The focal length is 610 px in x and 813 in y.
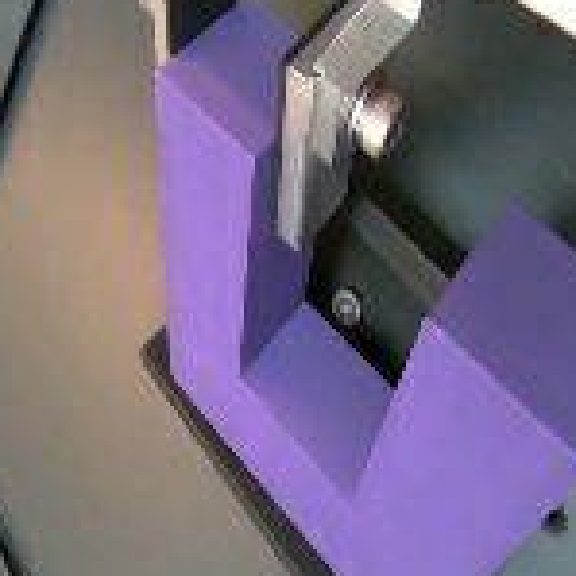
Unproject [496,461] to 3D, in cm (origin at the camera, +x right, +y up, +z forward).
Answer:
(3.7, -2.4, 11.4)

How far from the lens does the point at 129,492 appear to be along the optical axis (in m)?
0.27

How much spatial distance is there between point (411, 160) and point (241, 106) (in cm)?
9.2

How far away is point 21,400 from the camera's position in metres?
0.30

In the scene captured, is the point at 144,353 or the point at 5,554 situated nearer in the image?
the point at 144,353

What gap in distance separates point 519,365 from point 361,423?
0.07 metres

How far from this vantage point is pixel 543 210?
0.19 metres

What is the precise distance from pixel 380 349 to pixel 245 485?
0.06 meters

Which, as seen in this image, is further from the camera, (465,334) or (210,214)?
(210,214)

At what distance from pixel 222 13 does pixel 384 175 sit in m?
0.08

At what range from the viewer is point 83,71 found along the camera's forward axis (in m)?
0.27

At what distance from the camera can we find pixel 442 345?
110 mm

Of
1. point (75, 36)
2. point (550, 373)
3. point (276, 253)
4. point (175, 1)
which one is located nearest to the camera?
point (550, 373)

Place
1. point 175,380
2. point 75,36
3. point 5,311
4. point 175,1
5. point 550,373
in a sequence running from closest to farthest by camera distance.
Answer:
1. point 550,373
2. point 175,1
3. point 175,380
4. point 75,36
5. point 5,311

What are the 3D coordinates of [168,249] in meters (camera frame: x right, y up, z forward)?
(-0.033, 0.008, 0.164)

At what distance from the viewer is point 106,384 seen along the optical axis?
0.893ft

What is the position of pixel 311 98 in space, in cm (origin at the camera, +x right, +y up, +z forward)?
(0.4, 2.6, 11.1)

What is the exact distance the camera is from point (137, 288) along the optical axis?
262 millimetres

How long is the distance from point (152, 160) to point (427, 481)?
0.17 meters

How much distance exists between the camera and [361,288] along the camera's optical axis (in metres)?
0.21

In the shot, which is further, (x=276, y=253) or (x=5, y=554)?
(x=5, y=554)

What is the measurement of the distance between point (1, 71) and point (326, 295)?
0.626ft

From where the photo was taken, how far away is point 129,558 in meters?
0.27
